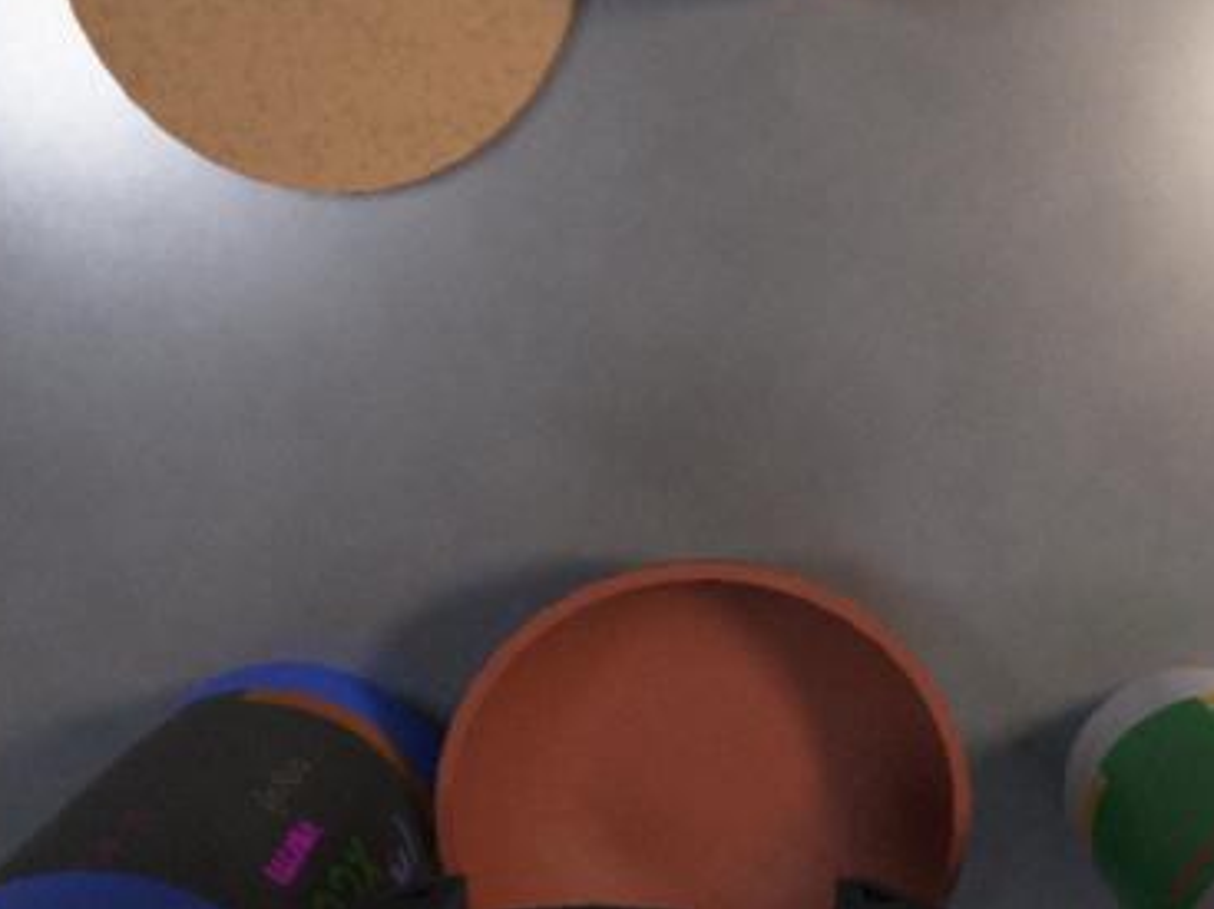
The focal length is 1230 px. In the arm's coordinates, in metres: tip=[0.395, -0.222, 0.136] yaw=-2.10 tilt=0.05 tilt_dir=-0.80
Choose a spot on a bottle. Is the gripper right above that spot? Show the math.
Bottle: pixel (163, 864)
Where the gripper would land: (682, 615)
Error right in the image ~ -0.073 m
Error up in the image ~ -0.014 m
Image right, in the arm's axes = (cos(yaw), sin(yaw)) = (cos(-2.10), sin(-2.10)) = (-0.505, -0.863)
Image up, in the arm's axes = (-sin(yaw), cos(yaw)) = (0.863, -0.505)
Move = error right * image right + error up * image up = -0.073 * (-0.505, -0.863) + (-0.014) * (0.863, -0.505) = (0.025, 0.070) m
Goal = tip + move = (0.395, -0.222) + (0.025, 0.070) = (0.420, -0.152) m
Length of the move = sqrt(0.025**2 + 0.070**2) = 0.074 m
Lined up (within 0.02 m)? 0.074 >= 0.02, so no
